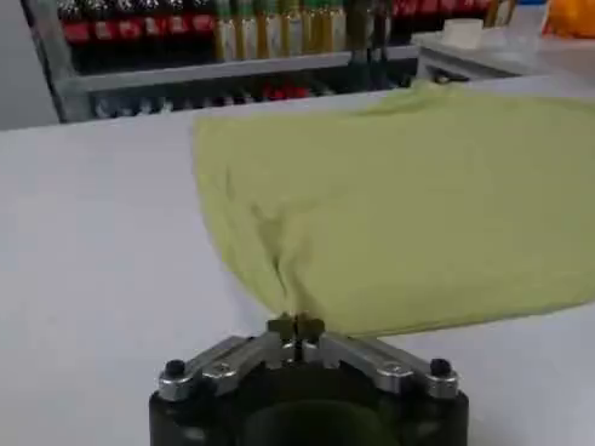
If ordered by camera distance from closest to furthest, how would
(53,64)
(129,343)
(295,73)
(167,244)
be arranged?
(129,343) → (167,244) → (53,64) → (295,73)

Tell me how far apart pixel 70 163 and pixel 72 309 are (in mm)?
228

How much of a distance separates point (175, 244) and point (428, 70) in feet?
3.968

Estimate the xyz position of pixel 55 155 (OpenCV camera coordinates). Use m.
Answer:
(-0.262, -0.073, 0.415)

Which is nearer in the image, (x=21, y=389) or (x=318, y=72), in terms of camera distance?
(x=21, y=389)

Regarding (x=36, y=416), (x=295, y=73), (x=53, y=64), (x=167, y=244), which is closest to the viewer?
(x=36, y=416)

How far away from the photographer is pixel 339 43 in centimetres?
133.4

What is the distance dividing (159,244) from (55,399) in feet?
0.407

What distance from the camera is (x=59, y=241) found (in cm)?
28.6

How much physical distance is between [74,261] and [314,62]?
1214mm

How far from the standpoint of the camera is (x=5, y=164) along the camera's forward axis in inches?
15.79

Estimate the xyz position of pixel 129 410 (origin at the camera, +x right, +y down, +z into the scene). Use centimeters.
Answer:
(-7.8, 8.7, 17.9)

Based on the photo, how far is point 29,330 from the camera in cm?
21.7

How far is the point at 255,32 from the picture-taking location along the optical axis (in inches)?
49.04

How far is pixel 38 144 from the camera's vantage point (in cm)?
44.2

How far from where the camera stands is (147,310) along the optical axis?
0.230 m

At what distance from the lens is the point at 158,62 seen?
1.208 meters

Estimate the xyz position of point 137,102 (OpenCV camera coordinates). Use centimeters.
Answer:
(-51.0, -38.4, 124.3)

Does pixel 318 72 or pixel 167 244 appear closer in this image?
pixel 167 244

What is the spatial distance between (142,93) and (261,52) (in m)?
0.403

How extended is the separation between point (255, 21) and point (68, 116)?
633 mm

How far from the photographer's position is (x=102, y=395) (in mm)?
185
